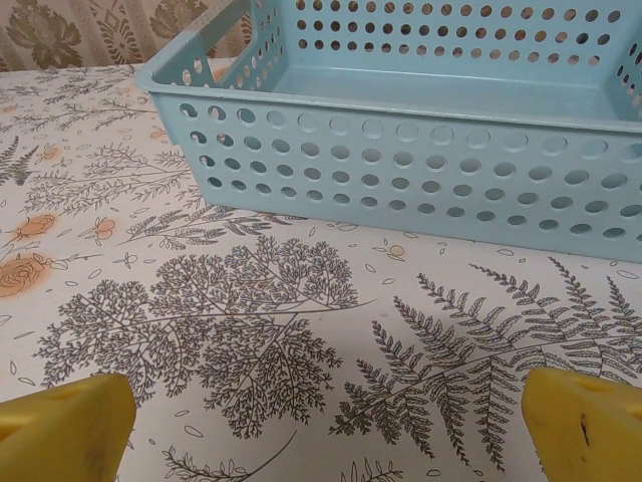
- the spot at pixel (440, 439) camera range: 0.15m
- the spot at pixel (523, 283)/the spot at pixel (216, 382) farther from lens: The spot at pixel (523, 283)
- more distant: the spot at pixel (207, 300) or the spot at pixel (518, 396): The spot at pixel (207, 300)
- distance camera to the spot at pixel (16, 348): 0.18m
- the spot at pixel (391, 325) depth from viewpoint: 0.19m
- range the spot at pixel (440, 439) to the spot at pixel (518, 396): 0.04m
